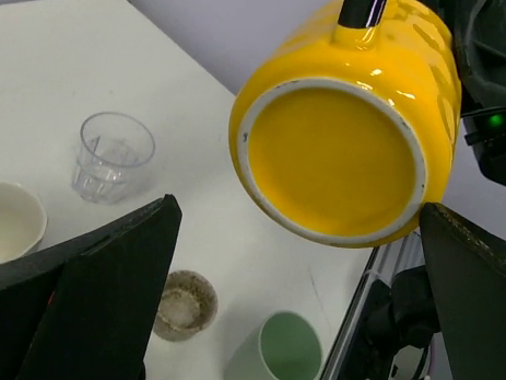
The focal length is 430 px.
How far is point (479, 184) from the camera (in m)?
0.79
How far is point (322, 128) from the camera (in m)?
0.14
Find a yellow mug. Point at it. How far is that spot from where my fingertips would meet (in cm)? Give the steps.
Where the fingertips would meet: pixel (298, 209), depth ≈ 14.9 cm
Yellow mug: pixel (344, 122), depth ≈ 14.0 cm
Forward = object depth − fingertip depth = 14.0 − 14.9 = -0.9 cm
Right of the fingertips ≈ 1.5 cm
Down from the fingertips ≈ -2.9 cm
Distance = √(forward² + right² + down²) = √((-0.9)² + 1.5² + (-2.9)²) = 3.4 cm
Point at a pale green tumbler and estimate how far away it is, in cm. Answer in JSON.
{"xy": [289, 336], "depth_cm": 47.2}
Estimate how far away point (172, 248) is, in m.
0.14
